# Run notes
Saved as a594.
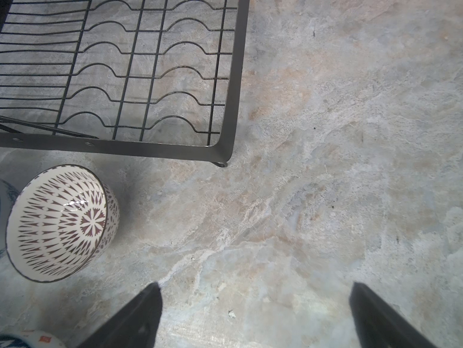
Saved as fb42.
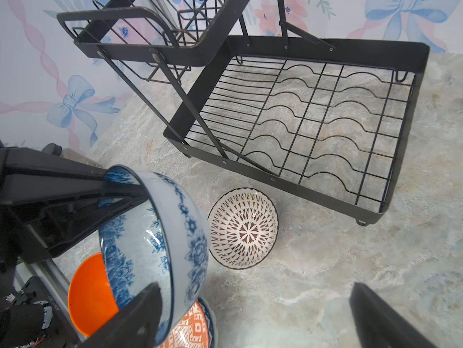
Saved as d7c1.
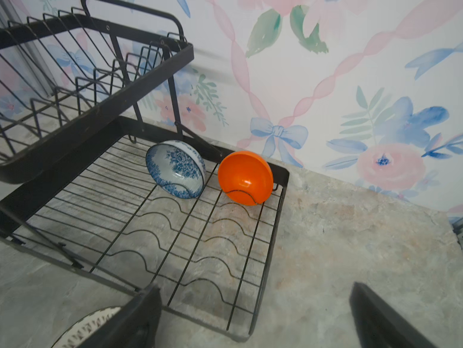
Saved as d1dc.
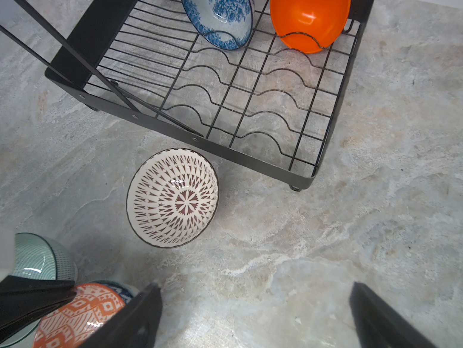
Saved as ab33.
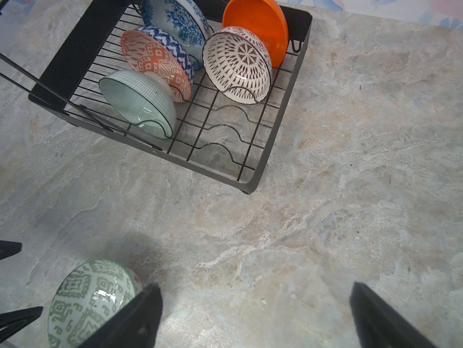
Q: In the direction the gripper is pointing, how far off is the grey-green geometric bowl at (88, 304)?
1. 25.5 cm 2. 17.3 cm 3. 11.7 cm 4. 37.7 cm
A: 3.
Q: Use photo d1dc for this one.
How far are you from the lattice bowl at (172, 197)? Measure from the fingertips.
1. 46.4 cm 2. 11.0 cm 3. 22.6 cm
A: 3.
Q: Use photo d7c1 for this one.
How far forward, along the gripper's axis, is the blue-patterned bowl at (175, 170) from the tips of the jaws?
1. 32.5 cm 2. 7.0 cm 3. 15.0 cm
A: 1.
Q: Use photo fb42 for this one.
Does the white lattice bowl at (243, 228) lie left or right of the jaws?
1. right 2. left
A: 2.
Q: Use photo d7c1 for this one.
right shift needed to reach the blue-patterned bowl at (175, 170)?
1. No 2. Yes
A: 1.
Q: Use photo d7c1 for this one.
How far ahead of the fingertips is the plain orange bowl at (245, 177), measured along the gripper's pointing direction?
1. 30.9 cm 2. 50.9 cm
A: 1.
